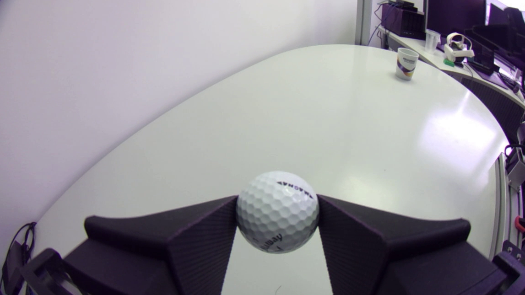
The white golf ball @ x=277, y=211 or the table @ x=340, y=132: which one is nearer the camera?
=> The white golf ball.
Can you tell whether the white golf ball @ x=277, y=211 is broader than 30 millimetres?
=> Yes.
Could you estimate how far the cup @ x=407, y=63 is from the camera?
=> 56.8 centimetres.
